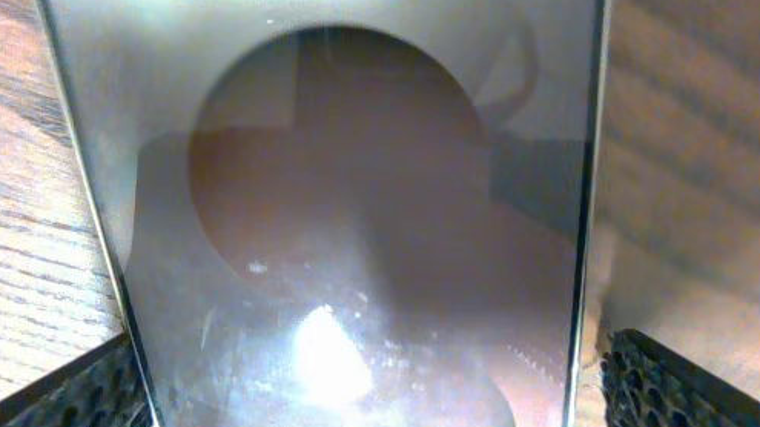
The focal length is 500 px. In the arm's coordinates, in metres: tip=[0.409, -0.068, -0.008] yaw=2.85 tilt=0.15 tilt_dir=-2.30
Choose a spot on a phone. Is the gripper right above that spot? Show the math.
Phone: at (329, 65)
Where the gripper would land: (364, 363)
Gap right in the image ~ -0.005 m
Gap up in the image ~ 0.056 m
Image right, in the arm's axes = (cos(yaw), sin(yaw)) = (cos(2.85), sin(2.85)) = (-0.958, 0.287)
Image up, in the arm's axes = (-sin(yaw), cos(yaw)) = (-0.287, -0.958)
Move = gap right * image right + gap up * image up = -0.005 * (-0.958, 0.287) + 0.056 * (-0.287, -0.958) = (-0.011, -0.055) m
New position = tip + move = (0.409, -0.068) + (-0.011, -0.055) = (0.398, -0.123) m
Distance to move = sqrt((-0.011)**2 + (-0.055)**2) = 0.056 m
Lined up (within 0.02 m)? 0.056 >= 0.02, so no
